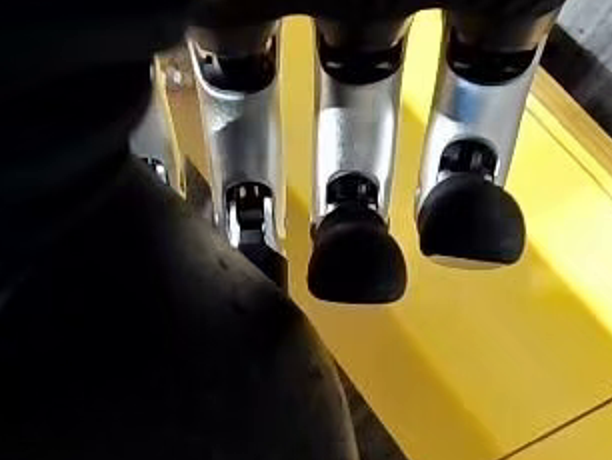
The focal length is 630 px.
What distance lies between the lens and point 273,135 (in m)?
0.147

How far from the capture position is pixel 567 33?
72.8 centimetres

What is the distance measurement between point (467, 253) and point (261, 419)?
7.7 centimetres

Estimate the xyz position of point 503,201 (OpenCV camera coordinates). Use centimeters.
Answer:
(4.1, -0.6, 13.1)

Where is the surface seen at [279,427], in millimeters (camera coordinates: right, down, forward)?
(-3, 21, 64)

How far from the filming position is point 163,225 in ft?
0.229

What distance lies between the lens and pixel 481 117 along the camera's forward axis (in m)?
0.128

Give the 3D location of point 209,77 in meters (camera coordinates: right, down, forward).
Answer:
(-0.020, -0.031, 0.136)

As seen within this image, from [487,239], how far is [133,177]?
0.267 ft

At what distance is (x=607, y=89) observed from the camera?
2.334 feet

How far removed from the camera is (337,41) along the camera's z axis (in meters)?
0.127

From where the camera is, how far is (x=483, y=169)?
5.27 inches

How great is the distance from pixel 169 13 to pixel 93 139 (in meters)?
0.013

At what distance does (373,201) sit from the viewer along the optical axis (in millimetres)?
145

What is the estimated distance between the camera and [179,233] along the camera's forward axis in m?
0.071

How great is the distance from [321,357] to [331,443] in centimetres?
1.3
